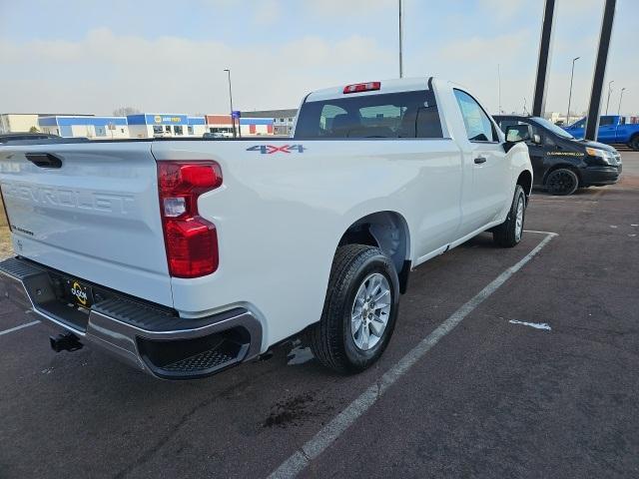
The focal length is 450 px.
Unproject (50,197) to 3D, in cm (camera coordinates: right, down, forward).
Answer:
(-146, -23, 243)

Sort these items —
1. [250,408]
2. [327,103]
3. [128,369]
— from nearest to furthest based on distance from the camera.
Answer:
[250,408] < [128,369] < [327,103]

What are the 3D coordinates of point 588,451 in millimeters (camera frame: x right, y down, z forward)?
(1335, 1052, 2219)

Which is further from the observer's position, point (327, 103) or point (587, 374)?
point (327, 103)

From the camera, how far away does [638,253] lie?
570 cm

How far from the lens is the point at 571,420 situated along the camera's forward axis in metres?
2.46

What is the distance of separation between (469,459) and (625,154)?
2719 cm

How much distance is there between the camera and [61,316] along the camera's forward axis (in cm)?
250

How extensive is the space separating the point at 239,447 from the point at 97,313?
3.26 feet

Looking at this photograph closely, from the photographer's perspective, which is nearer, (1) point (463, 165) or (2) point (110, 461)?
(2) point (110, 461)

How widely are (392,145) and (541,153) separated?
9.25m

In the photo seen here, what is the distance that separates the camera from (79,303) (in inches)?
100

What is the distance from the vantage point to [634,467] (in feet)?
6.91

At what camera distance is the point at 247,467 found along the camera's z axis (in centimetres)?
220

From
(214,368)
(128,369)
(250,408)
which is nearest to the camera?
(214,368)

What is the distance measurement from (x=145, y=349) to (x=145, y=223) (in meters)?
0.55

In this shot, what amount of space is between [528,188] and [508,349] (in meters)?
3.81

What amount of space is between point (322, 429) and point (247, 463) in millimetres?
448

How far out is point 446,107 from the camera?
13.0ft

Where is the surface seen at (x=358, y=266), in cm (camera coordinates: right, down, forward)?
(24, 17, 274)

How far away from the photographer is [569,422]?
2445 millimetres

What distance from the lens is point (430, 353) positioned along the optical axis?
324cm

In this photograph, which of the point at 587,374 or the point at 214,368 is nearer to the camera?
the point at 214,368
